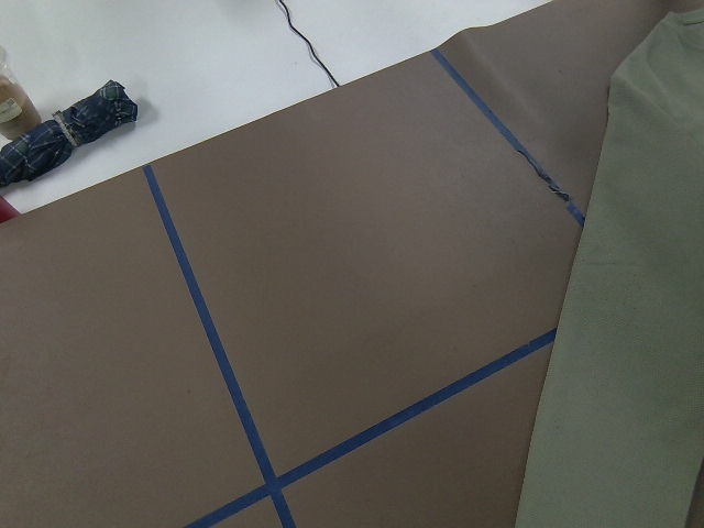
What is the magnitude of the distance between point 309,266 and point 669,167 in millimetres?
419

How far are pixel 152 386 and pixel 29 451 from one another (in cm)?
12.0

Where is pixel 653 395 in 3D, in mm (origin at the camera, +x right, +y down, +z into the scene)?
(273, 116, 463)

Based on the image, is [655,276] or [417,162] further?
[417,162]

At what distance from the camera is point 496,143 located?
0.603 m

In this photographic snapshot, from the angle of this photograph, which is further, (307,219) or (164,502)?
(307,219)

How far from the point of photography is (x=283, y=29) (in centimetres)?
87.1

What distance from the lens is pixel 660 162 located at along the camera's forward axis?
0.579 m

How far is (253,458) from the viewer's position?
0.453m

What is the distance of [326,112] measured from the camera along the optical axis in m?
0.639

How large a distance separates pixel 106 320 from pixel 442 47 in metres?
0.532

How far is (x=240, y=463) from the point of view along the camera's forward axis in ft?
1.482

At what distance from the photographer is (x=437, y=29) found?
2.804 feet

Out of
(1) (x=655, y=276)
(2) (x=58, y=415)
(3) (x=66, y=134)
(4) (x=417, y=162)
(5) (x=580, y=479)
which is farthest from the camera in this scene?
(3) (x=66, y=134)

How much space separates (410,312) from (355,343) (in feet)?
0.208

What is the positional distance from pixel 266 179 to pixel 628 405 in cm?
43.7

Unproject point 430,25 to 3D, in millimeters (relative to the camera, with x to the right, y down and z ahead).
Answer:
(131, -406, 860)

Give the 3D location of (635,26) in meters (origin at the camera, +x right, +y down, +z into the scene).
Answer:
(0.380, -0.323, 0.684)

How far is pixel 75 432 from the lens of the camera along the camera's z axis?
47.0 cm

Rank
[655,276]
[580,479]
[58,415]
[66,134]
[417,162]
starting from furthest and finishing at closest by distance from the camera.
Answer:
[66,134], [417,162], [655,276], [58,415], [580,479]

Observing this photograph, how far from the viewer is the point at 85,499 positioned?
443 millimetres

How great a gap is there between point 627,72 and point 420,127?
0.275 m

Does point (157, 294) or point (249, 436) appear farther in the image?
point (157, 294)
